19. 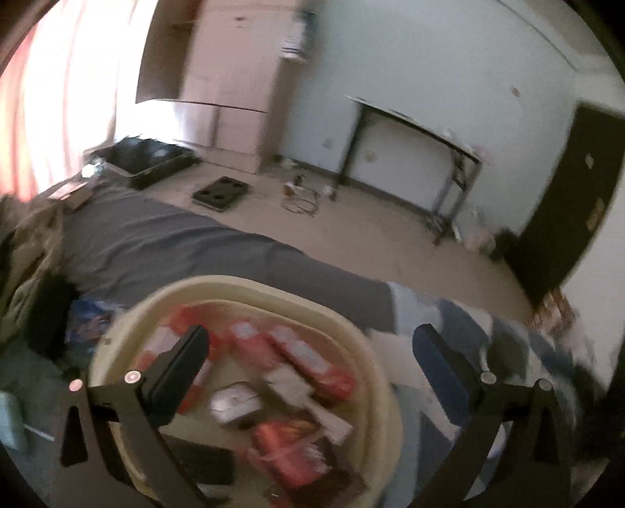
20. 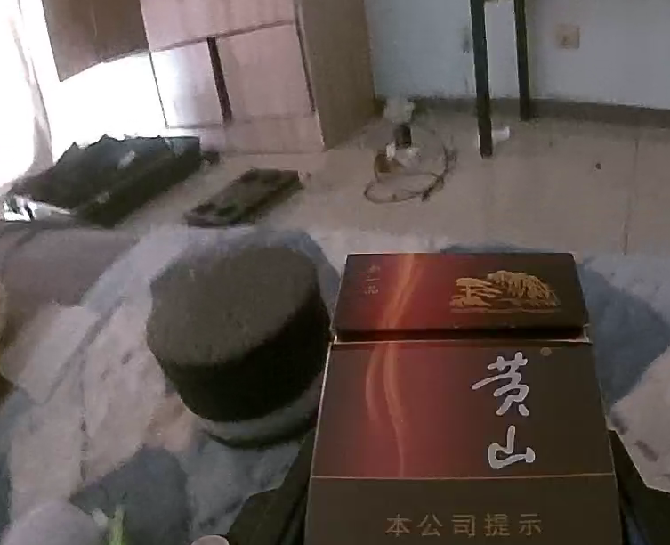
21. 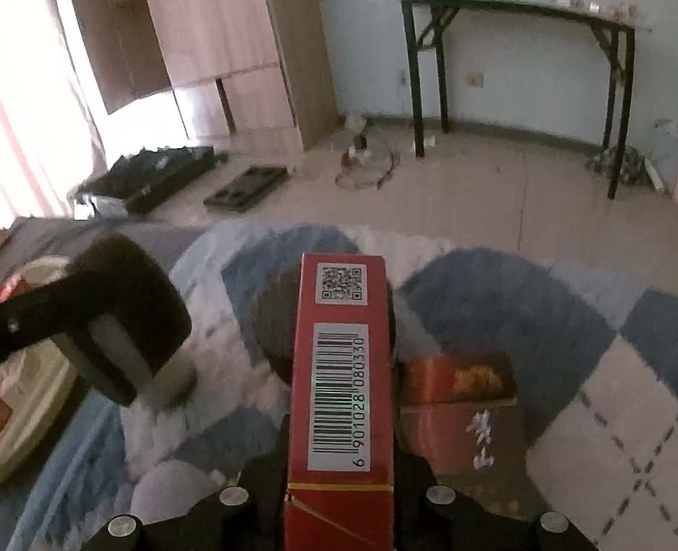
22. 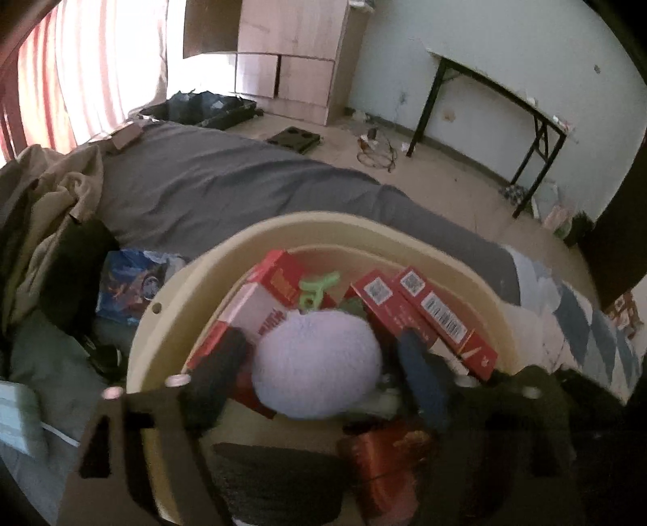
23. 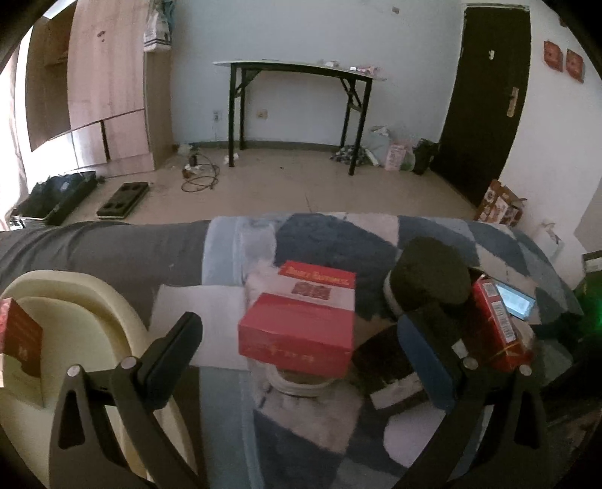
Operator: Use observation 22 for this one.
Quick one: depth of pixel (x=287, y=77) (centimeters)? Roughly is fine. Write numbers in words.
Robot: one hundred thirteen centimetres
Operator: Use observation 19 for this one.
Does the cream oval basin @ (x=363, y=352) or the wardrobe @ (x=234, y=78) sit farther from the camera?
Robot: the wardrobe
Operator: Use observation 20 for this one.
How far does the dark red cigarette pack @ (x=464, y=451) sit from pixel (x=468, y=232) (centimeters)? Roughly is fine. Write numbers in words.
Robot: one hundred seven centimetres
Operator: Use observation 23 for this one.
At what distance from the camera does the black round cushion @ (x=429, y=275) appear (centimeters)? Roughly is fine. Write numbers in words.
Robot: thirteen centimetres
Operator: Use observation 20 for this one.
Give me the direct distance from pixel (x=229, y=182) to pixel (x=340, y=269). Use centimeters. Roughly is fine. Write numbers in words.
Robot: one hundred forty-three centimetres
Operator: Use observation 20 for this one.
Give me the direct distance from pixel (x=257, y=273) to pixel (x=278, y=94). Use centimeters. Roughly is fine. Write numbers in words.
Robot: one hundred fifty-five centimetres
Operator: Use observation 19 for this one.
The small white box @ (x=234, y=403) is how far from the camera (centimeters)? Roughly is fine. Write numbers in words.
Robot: fourteen centimetres
